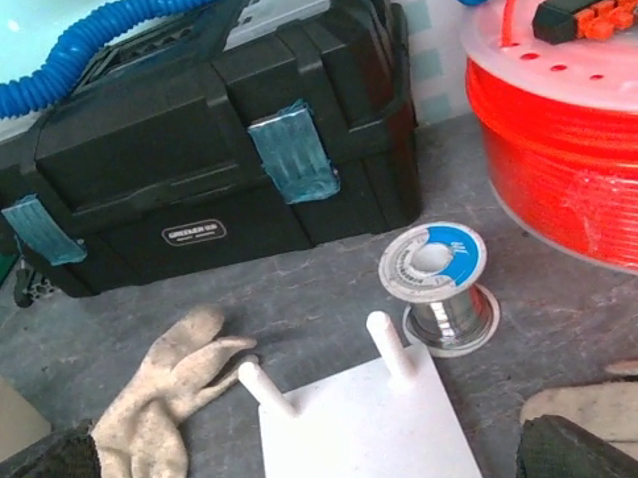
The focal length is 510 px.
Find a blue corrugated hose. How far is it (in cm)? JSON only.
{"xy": [36, 91], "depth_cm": 41.6}
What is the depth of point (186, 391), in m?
0.362
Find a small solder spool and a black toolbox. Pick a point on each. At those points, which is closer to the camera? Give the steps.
Small solder spool: at (434, 262), depth ~ 30.8 cm
Black toolbox: at (139, 182), depth ~ 40.7 cm
Compare the depths: 30.8 < 40.7
Closer to the camera: small solder spool
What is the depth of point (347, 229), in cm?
43.5
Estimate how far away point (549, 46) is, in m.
0.302
